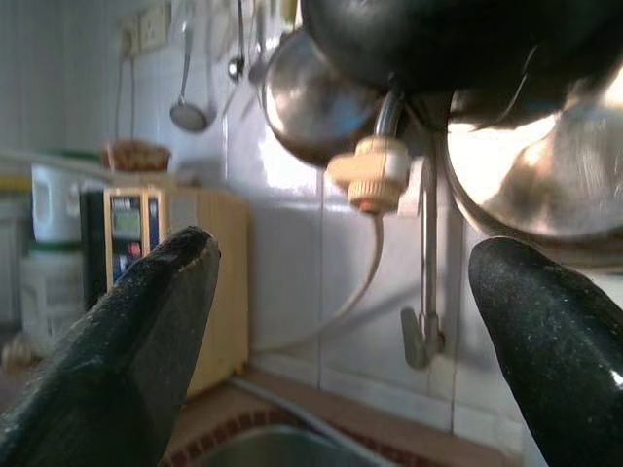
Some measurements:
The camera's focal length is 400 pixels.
Estimate the depth separation of the metal tap at (x=422, y=332) relative to the surface at (x=336, y=56). (Unit: cm)
7.9 centimeters
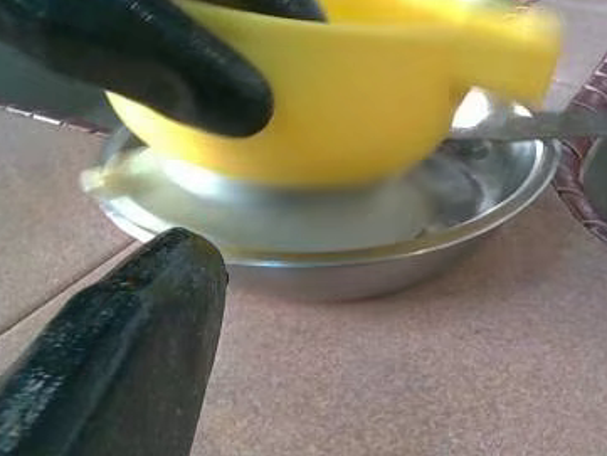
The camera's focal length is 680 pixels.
Estimate the depth separation of the surface at (x=276, y=450) relative to the surface at (x=58, y=44). (Unit: cm)
2.9 centimeters
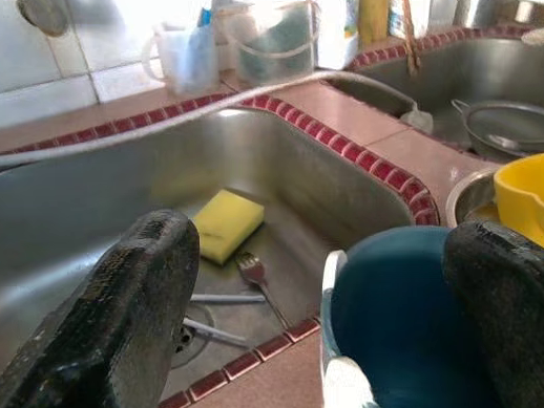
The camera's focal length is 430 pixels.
Estimate the depth separation of the surface at (x=497, y=91) relative to the surface at (x=169, y=272). (Unit: cm)
63.8 centimeters
